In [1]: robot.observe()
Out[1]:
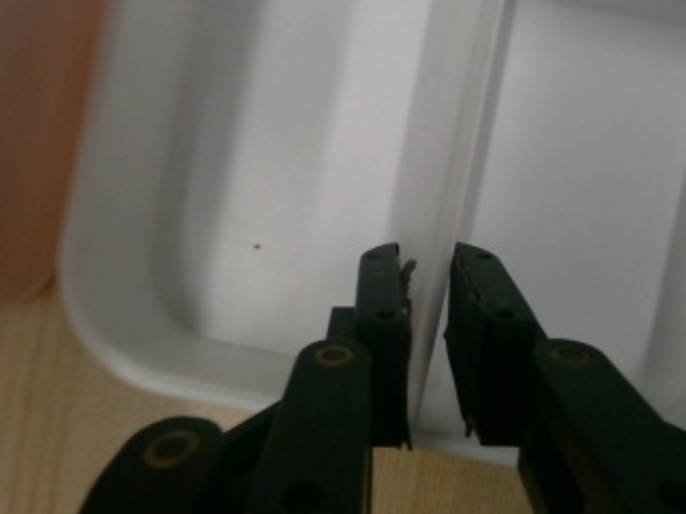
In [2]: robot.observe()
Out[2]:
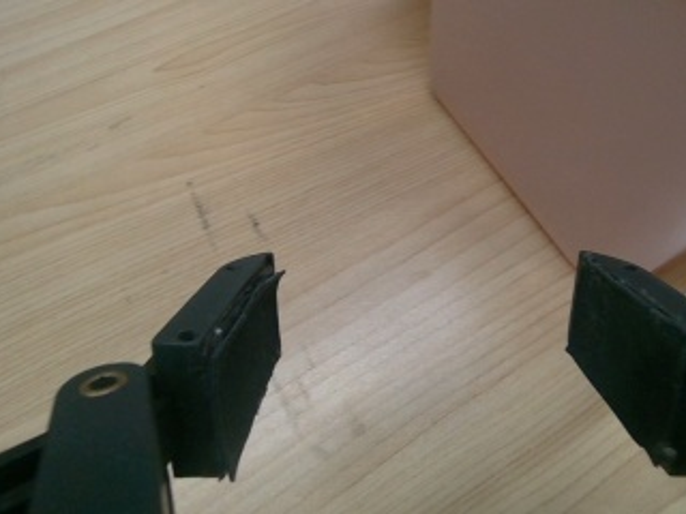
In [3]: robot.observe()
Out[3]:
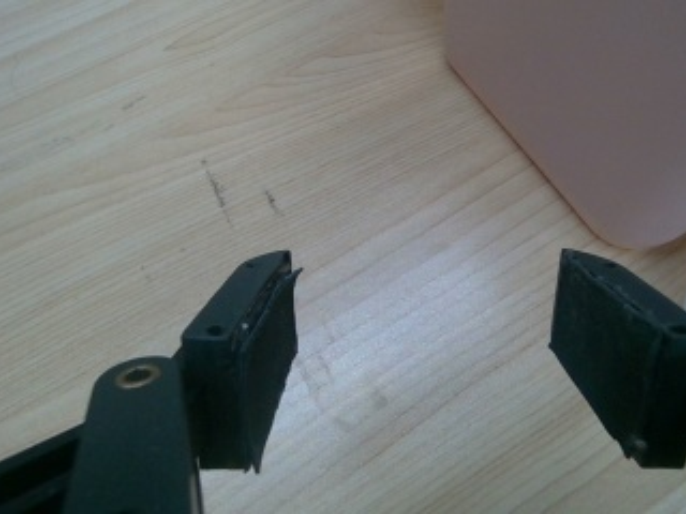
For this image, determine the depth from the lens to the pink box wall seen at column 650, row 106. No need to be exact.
Close to 5 inches.
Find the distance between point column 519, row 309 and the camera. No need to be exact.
Somewhere near 7 inches.
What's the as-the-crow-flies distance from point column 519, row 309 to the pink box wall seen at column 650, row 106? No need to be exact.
About 3 inches.
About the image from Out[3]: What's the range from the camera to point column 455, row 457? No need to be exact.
6 inches from the camera.
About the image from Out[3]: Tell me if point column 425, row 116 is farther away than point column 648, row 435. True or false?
true
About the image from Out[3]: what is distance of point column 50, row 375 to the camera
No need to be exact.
Looks like 8 inches.
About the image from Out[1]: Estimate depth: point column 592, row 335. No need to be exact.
Estimated at 5 inches.
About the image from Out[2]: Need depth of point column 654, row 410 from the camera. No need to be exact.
About 3 inches.
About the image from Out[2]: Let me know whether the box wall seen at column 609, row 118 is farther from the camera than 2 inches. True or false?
true
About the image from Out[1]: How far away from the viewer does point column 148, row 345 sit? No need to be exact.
The camera is 4 inches from point column 148, row 345.
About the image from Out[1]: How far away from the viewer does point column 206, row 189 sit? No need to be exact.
Somewhere near 5 inches.
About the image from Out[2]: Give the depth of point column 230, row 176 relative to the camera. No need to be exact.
Estimated at 9 inches.
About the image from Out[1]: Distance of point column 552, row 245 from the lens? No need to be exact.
5 inches from the camera.
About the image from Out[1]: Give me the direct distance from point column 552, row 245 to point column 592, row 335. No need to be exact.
About 1 inch.
